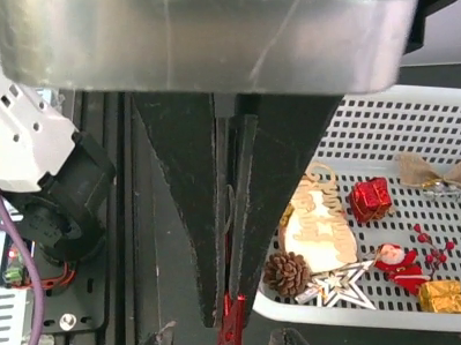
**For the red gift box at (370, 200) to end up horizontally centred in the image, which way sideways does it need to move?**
Left

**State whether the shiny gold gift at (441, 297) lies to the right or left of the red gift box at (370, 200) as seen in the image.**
Right

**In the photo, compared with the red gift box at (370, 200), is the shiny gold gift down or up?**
Down

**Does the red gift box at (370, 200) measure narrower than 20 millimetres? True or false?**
False

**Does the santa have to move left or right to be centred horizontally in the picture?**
Left

